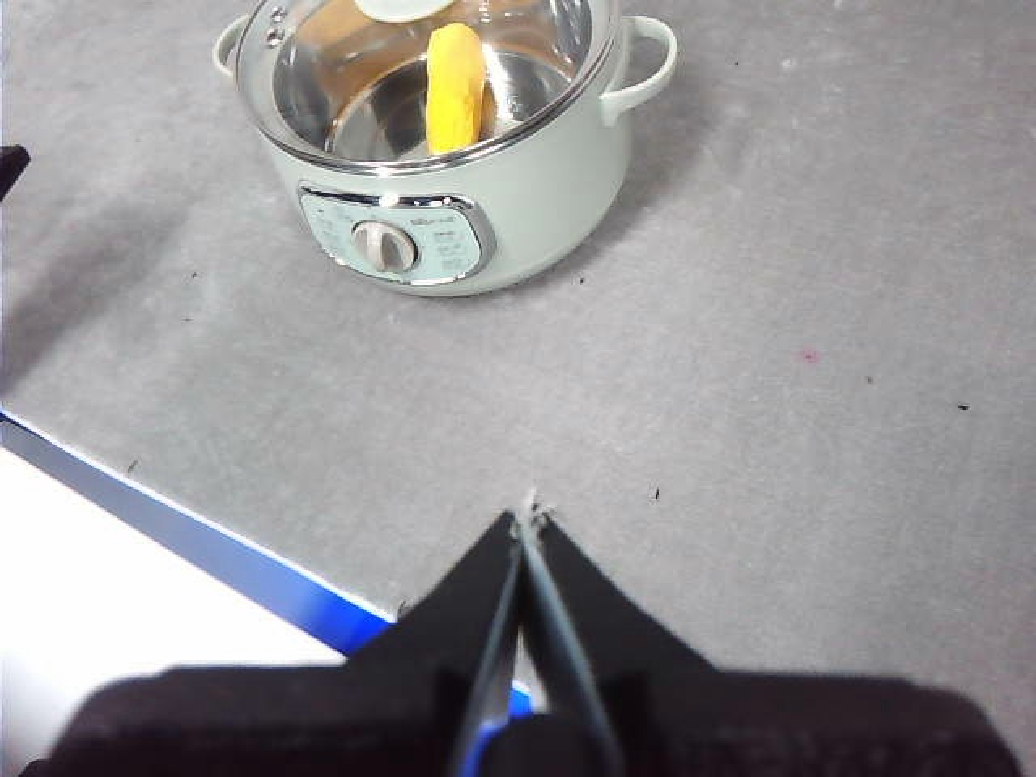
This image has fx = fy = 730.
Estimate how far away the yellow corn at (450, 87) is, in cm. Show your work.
Actual size ~ 3.8 cm
Edges: (430, 87), (483, 89)
Size in the image = sqrt((483 - 430)**2 + (89 - 87)**2) = 53 px
Depth = focal length * actual size / size in the image = 730 * 3.8 / 53 = 52.3 cm
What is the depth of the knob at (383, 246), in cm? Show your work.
Actual size ~ 3.9 cm
Edges: (355, 246), (415, 246)
Size in the image = 415 - 355 = 60 px
Depth = focal length * actual size / size in the image = 730 * 3.9 / 60 = 47.5 cm
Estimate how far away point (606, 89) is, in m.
0.43
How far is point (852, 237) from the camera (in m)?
0.49
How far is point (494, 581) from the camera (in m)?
0.10
